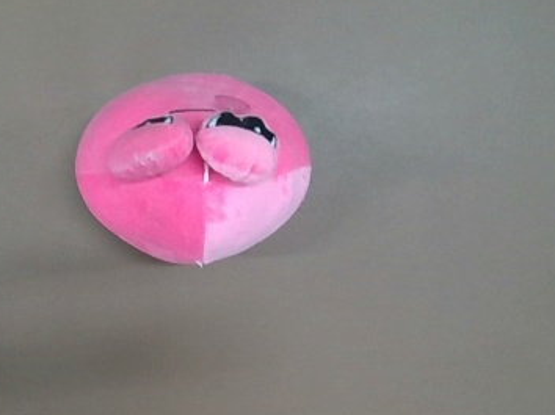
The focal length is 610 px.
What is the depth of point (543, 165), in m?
0.563
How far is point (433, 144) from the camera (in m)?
0.562
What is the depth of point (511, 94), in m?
0.553
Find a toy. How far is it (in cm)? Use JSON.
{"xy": [192, 187], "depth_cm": 42.9}
